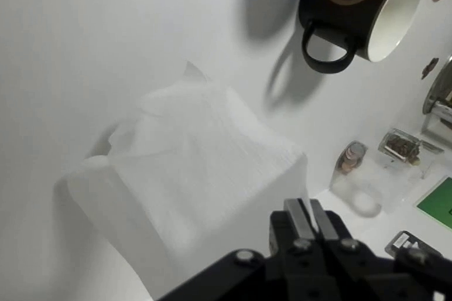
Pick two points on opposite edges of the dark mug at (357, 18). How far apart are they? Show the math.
Physical size ≈ 11.9 cm
Edge pixels: (303, 25), (415, 12)
Apparent size = √((415 − 303)² + (25 − 12)²) = 113 px
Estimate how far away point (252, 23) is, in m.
0.387
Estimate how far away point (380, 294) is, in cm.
9.6
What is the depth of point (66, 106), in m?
0.296
